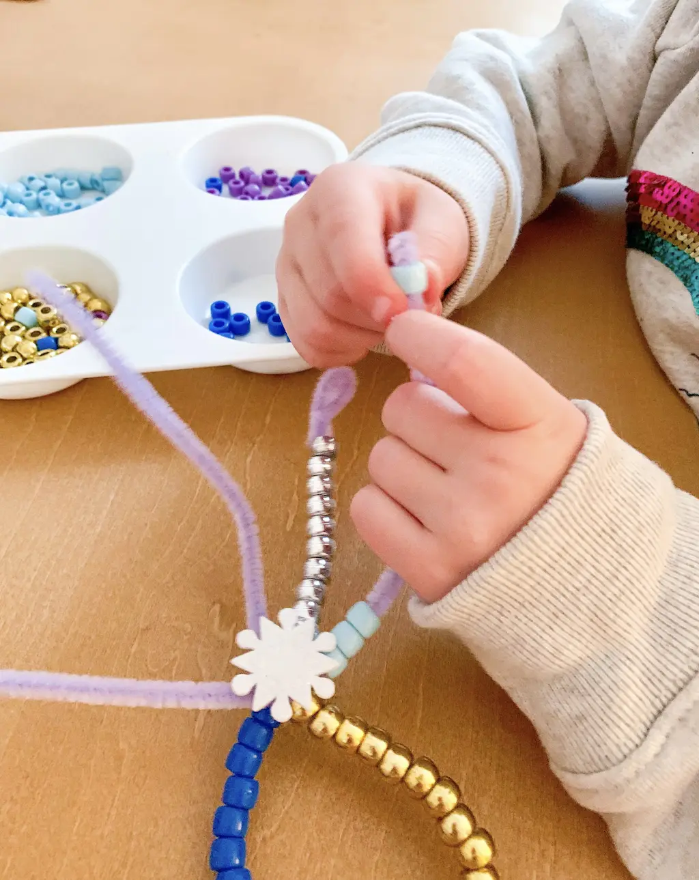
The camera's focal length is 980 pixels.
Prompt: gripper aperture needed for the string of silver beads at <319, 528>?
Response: 0.8 centimeters

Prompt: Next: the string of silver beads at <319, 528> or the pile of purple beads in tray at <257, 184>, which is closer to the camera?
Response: The string of silver beads

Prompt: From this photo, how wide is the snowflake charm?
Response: 3.0 centimeters

